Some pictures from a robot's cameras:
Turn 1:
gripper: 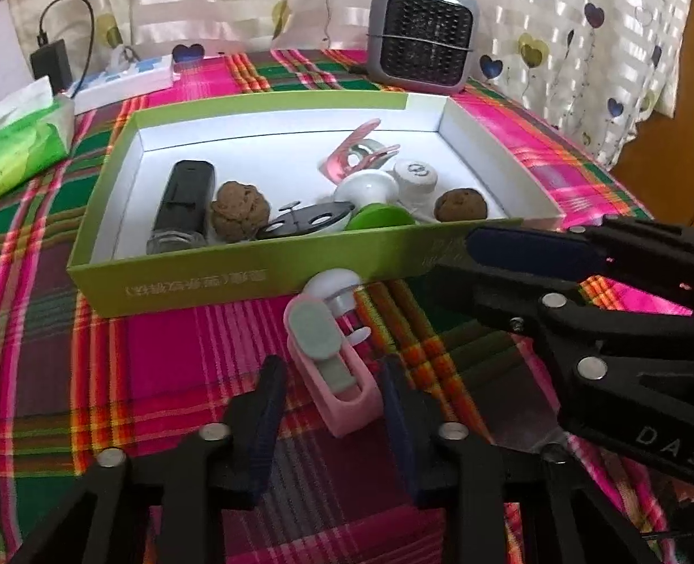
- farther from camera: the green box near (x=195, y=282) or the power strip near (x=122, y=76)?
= power strip
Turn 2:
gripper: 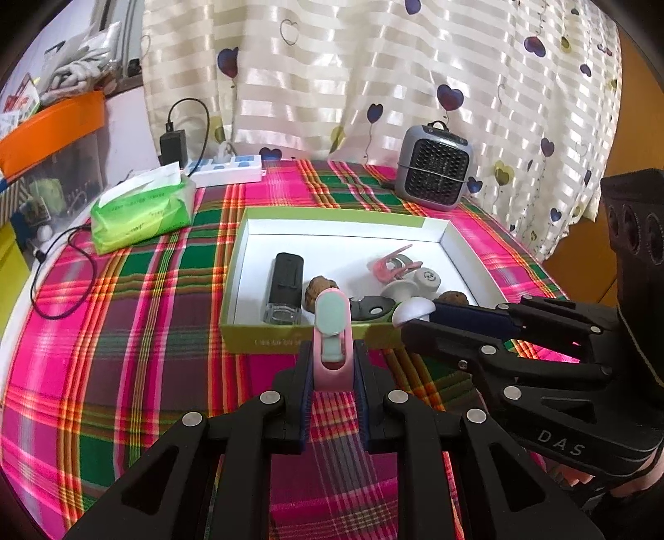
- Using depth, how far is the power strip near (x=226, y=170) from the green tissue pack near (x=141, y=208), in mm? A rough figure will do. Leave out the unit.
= 161
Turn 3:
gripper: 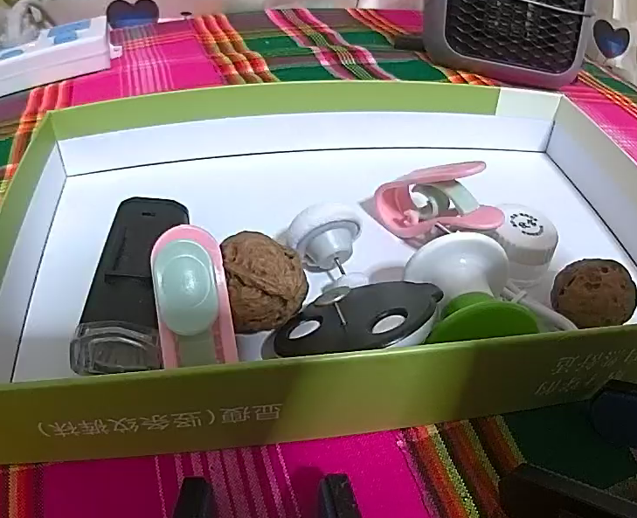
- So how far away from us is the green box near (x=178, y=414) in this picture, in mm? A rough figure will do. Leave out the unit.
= 116
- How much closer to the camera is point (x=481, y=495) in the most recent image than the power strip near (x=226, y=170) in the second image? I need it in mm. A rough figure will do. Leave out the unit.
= 227
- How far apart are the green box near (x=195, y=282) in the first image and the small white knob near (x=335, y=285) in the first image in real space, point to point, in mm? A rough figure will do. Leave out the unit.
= 56
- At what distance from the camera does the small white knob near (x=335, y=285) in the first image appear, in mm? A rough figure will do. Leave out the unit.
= 133
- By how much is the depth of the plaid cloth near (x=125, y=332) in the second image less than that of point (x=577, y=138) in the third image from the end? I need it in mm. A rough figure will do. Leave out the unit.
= 564
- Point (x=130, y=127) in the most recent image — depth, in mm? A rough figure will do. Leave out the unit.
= 218
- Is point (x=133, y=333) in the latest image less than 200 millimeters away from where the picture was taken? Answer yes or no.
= yes
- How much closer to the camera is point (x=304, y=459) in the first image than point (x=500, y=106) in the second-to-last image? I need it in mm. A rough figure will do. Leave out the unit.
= 272
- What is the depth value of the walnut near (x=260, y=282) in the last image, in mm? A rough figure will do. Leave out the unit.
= 144
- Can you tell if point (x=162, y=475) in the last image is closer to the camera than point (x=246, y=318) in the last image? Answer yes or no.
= yes
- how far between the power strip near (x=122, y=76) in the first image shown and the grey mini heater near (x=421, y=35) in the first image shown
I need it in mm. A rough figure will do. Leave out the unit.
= 326
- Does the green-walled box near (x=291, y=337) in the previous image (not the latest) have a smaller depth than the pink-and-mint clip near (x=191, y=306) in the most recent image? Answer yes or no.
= no
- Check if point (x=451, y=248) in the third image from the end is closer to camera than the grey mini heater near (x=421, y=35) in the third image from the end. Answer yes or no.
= yes
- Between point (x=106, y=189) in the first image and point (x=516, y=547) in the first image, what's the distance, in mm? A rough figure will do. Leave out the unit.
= 245
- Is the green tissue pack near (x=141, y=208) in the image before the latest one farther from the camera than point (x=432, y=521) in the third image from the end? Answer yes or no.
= yes
